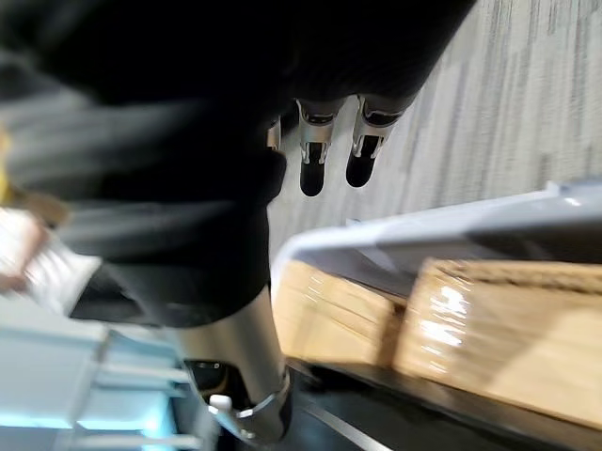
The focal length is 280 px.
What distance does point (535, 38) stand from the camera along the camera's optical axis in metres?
0.62

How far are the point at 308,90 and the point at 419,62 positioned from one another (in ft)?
0.10

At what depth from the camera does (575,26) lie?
550mm

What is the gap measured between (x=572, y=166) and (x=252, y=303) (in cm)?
67.1

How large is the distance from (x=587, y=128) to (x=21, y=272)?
1.82 meters

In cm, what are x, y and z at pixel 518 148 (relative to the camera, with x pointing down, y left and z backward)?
(-18.5, -47.3, -58.9)

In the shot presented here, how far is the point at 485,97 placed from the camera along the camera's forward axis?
2.275 feet

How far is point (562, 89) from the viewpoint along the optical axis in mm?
545

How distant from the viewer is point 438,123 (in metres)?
0.80

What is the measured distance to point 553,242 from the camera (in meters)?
0.16

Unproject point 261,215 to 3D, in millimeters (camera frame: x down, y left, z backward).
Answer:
(-5, 7, -67)

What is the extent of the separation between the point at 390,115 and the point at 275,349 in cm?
9.6

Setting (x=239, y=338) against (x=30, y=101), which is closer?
(x=30, y=101)

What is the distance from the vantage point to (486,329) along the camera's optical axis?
13.0 centimetres

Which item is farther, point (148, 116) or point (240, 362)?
point (240, 362)

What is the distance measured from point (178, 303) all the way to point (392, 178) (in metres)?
0.92

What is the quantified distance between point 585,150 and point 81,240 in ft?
2.34

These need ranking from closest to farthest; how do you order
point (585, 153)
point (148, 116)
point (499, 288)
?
point (148, 116) < point (499, 288) < point (585, 153)

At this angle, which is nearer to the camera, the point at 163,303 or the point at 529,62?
the point at 163,303

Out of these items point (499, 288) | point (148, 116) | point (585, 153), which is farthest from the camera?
point (585, 153)

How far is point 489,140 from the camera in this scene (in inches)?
25.65

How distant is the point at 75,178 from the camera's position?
0.05m

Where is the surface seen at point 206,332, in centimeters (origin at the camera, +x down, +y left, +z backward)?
(2.5, 2.3, -7.5)
